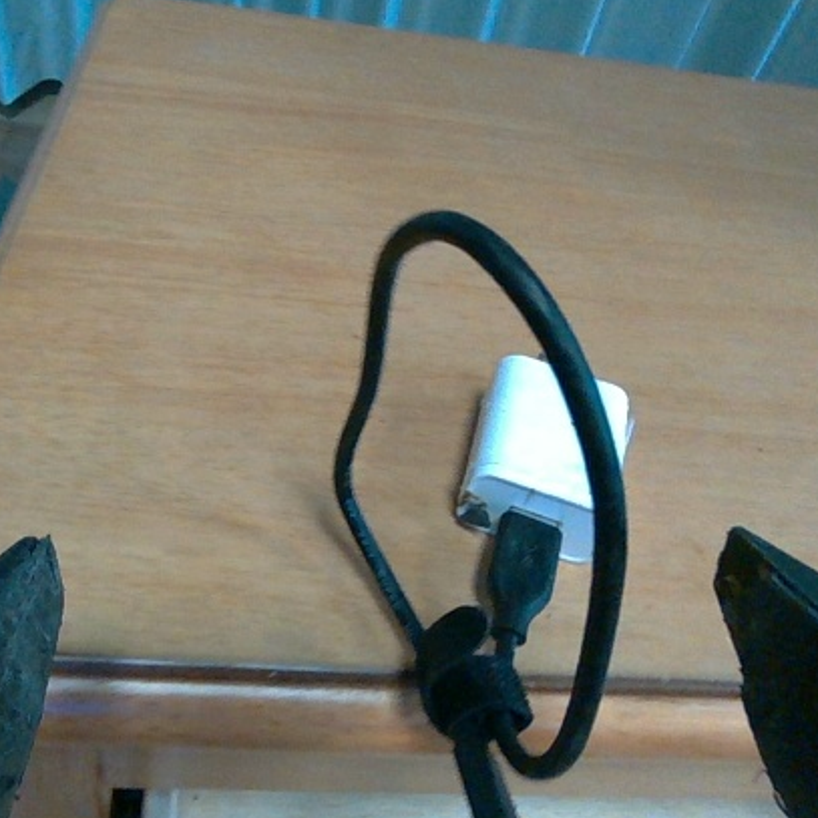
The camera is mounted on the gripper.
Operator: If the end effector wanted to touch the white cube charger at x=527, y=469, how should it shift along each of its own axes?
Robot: Right by 4.6 cm / down by 3.9 cm / forward by 8.2 cm
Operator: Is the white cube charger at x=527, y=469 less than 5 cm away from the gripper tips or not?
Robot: No
